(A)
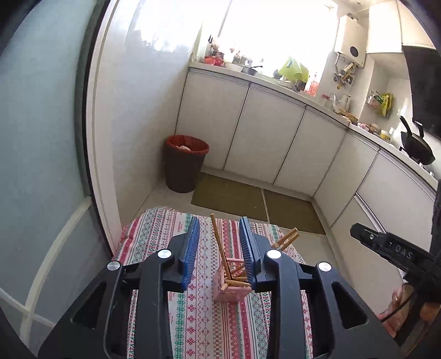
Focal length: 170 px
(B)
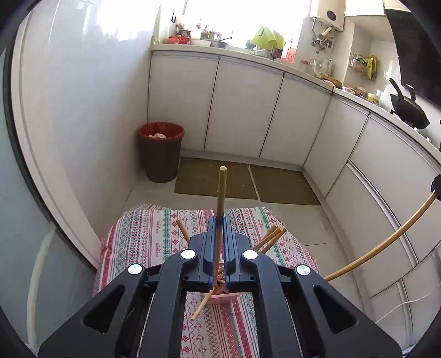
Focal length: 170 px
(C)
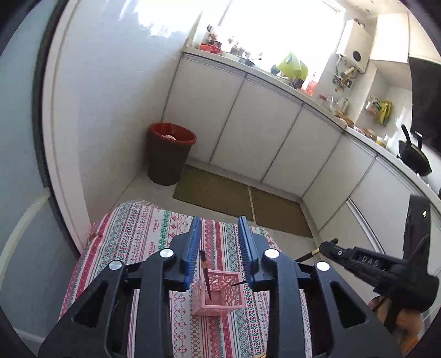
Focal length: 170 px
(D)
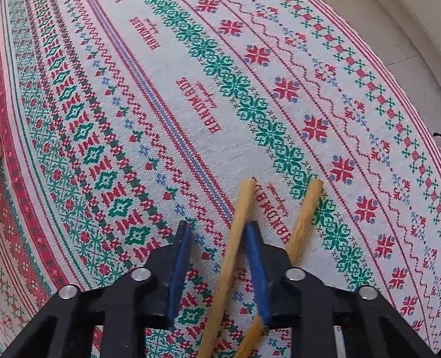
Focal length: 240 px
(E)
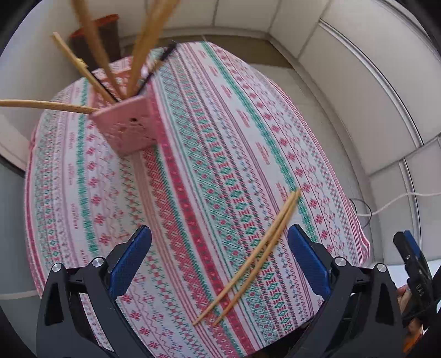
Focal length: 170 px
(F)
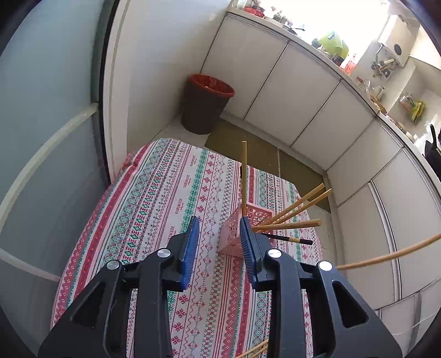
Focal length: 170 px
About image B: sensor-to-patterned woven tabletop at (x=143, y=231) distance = 0.428 meters.
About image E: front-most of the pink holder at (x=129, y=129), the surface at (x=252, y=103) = The pink holder at (x=129, y=129).
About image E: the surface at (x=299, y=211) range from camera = 0.246 meters.
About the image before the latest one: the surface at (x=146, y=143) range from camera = 0.230 meters.
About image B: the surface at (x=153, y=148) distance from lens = 0.821 meters.
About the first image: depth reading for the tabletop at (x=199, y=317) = 0.289 meters.
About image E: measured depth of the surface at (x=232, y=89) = 0.308 meters.
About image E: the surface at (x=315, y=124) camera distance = 0.688 meters.
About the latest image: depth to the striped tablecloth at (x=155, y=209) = 0.337 meters.
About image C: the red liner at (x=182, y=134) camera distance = 0.987 meters.
